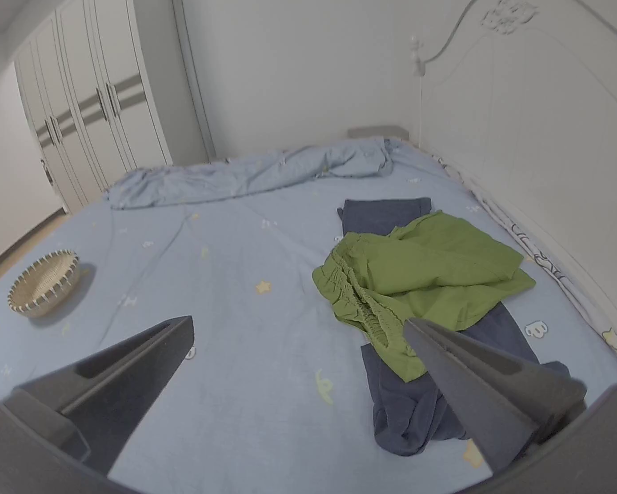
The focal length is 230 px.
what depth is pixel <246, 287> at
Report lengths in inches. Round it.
18 in.
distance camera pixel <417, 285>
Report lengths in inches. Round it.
15 in.
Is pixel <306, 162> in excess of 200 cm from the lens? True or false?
False.
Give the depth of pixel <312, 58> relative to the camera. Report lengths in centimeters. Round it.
128 cm.
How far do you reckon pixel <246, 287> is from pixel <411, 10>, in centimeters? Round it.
143 cm.
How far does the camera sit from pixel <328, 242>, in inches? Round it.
22 in.
